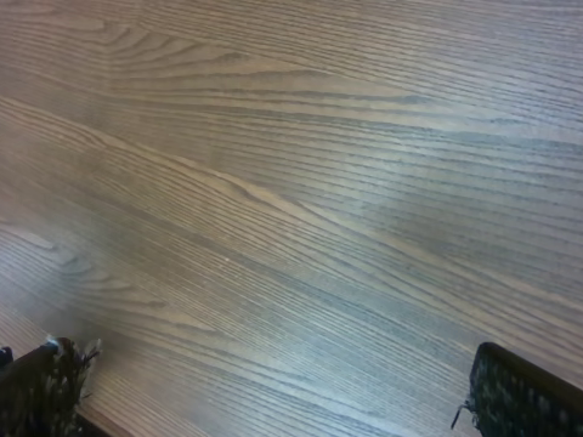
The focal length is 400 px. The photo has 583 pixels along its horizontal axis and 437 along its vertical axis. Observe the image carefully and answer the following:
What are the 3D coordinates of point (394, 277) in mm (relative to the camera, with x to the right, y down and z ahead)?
(91, 52, 352)

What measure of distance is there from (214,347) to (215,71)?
0.292 meters

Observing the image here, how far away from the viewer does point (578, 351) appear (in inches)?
12.07

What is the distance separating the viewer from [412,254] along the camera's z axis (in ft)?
1.131

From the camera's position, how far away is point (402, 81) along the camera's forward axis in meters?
0.336

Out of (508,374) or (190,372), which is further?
(190,372)

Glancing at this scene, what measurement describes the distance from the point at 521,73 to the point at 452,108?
0.178ft

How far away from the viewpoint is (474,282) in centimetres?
32.9

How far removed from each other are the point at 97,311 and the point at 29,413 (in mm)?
461

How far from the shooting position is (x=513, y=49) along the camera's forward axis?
1.002 ft

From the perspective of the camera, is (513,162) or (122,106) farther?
(122,106)

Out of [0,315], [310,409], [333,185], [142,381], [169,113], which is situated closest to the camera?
[333,185]

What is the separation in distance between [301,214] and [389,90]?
0.443 ft

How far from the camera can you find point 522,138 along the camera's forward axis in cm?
30.8

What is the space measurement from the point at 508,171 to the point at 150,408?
45.8 cm

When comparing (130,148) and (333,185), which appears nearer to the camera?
(333,185)

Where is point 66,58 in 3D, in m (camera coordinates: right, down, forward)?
(-0.275, -0.195, 0.469)

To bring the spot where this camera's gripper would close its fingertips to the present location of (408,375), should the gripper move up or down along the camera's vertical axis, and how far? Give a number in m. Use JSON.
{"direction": "down", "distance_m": 0.106}

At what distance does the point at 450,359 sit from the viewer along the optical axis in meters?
0.341

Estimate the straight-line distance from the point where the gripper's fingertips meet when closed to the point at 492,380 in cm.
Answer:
4.7

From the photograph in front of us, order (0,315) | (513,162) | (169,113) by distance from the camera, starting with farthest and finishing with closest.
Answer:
(0,315), (169,113), (513,162)

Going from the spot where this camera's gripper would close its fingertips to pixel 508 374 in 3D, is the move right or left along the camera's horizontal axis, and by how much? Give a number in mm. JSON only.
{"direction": "right", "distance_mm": 46}

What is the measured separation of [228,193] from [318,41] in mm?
168

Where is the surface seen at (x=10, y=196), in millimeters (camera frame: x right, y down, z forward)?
(-384, -31, 525)

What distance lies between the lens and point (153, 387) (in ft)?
1.514

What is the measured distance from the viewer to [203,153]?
16.16 inches

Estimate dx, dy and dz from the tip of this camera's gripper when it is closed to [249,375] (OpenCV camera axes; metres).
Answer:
(-0.042, 0.131, 0.318)
